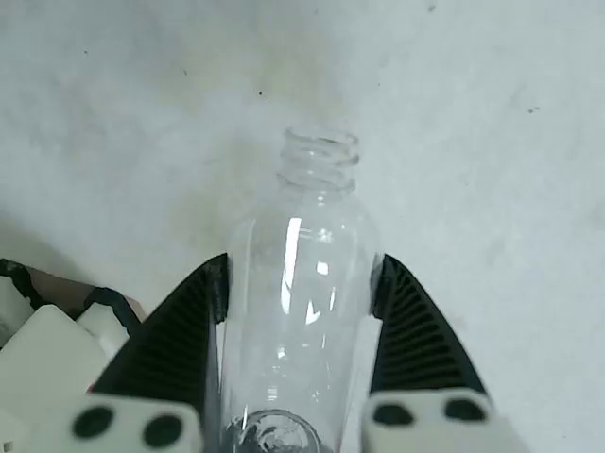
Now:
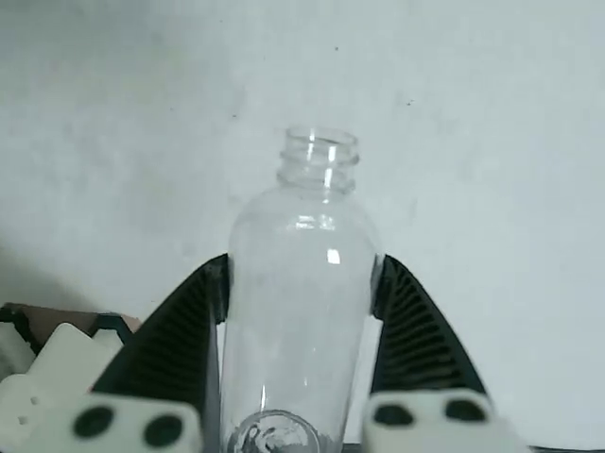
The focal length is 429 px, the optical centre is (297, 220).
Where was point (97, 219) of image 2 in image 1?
[87, 190]
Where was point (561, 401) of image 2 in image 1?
out of view
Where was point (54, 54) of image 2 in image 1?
out of view
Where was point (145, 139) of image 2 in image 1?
[138, 103]
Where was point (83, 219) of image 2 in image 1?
[72, 187]
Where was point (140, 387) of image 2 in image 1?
on the gripper
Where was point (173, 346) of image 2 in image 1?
on the gripper
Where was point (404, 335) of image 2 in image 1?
on the gripper
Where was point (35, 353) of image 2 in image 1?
[33, 309]
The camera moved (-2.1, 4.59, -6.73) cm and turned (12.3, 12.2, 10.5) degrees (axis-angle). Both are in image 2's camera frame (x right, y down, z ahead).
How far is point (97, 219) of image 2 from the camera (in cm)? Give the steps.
In image 1: (87, 190)
Lens distortion: small
Without the rotation = (87, 190) rotated by (-12.3, -12.2, -10.5) degrees = (-40, 340)
Disparity in x = -40 − 97 = -137 px
Pixels from centre = -40 − 297 = -337 px
Depth = (focal length × move right − pixels from centre × move ahead) / disparity = (429 × (-2.1) − (-337) × (-6.73)) / (-137) = (-900.9 − 2268.01) / (-137) = -3168.91 / (-137) = 23.1 cm
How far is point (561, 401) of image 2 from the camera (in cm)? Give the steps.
In image 1: out of view, so can't triangulate
Estimated depth ≈ 31.6 cm
